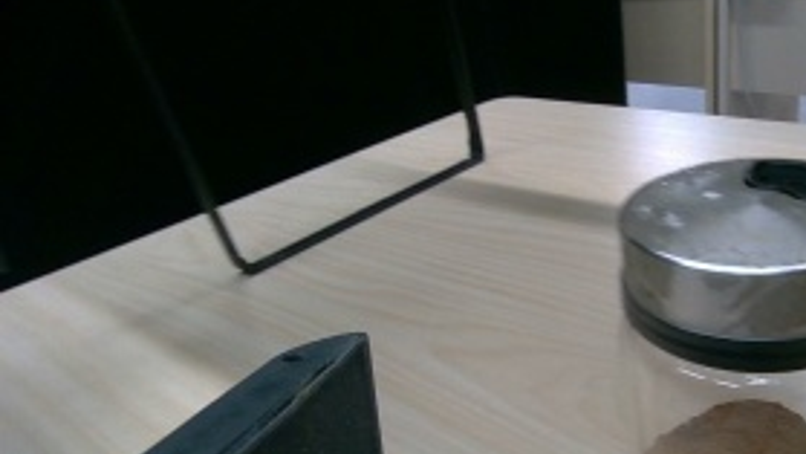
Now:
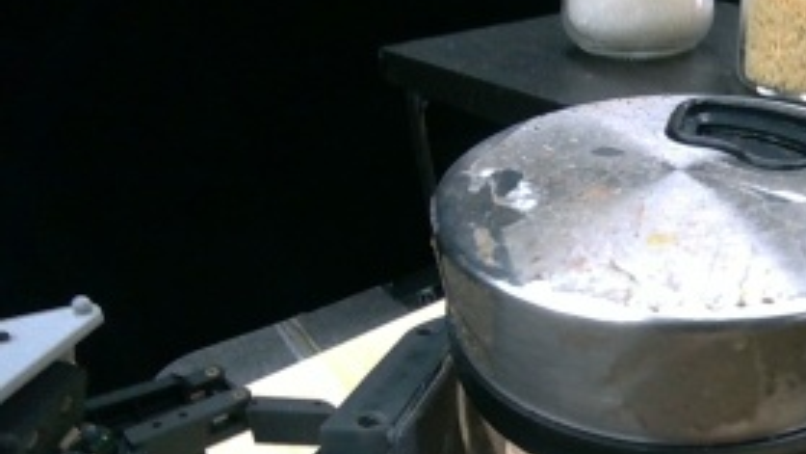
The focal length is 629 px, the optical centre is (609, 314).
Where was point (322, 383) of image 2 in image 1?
[45, 297]
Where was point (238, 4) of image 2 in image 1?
out of view
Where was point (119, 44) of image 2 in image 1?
out of view
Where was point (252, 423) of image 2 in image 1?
out of view
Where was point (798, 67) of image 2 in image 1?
out of view
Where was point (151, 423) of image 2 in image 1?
out of view
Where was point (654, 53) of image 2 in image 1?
out of view
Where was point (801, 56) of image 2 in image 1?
out of view
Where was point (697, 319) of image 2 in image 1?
moved
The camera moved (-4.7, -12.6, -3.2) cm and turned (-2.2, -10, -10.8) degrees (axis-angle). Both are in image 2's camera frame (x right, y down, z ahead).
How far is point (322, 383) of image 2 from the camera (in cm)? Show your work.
Match in image 1: (45, 297)
Lens distortion: small
Without the rotation = (45, 297) rotated by (2.2, 10, 10.8) degrees = (228, 193)
Shift in y = 193 - 383 = -190 px
Pixels from centre = 193 - 314 = -121 px
Depth = (focal length * move down - pixels from centre * move ahead) / shift = (629 * (-12.6) - (-121) * (-3.2)) / (-190) = (-7925.4 - 387.2) / (-190) = -8312.6 / (-190) = 43.8 cm
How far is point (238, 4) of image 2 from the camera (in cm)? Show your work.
Match in image 1: out of view, so can't triangulate
Depth by eye ~ 101.3 cm
